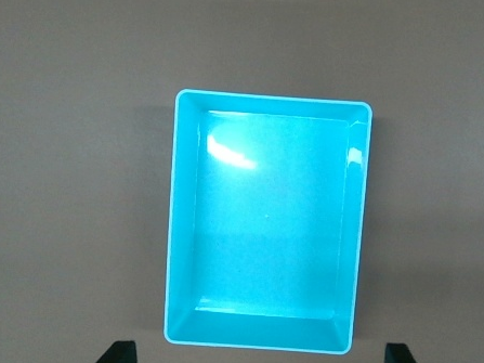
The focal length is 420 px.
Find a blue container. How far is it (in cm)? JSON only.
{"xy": [267, 182], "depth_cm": 62.0}
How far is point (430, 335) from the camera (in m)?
0.64
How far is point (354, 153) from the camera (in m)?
0.58
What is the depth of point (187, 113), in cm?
55.3
